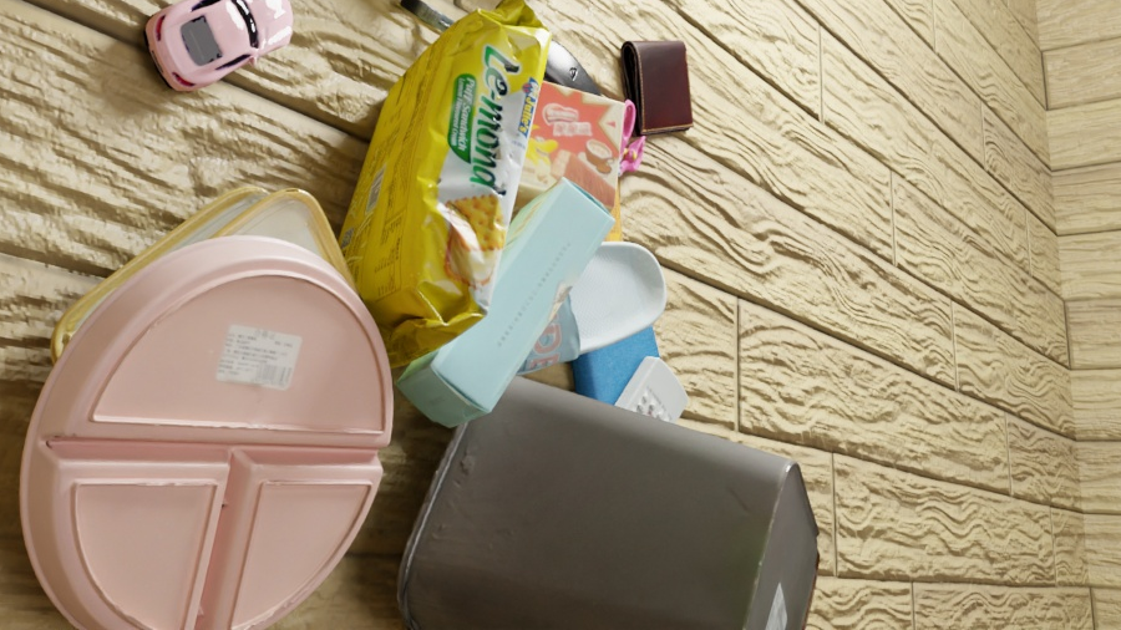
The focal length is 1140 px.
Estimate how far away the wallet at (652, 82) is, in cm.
116.0
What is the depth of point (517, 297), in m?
0.748
